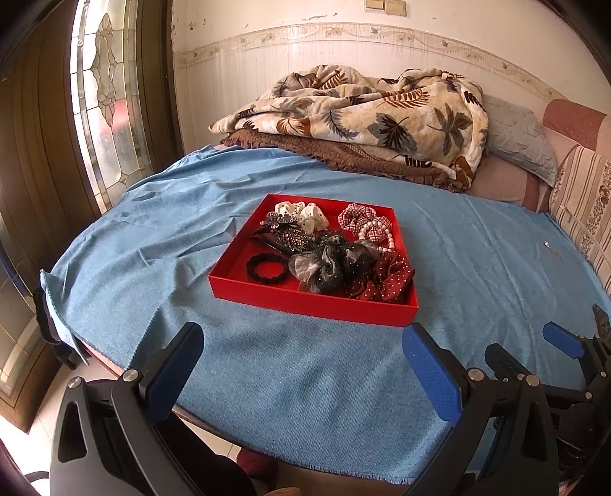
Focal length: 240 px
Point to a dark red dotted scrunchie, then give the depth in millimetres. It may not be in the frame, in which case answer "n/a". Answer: (x=385, y=279), 265 mm
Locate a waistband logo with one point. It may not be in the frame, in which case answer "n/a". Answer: n/a
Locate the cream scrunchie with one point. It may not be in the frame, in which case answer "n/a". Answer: (x=306, y=213)
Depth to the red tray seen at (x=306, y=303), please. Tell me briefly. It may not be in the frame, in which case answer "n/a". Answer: Roughly 245 mm from the viewpoint.
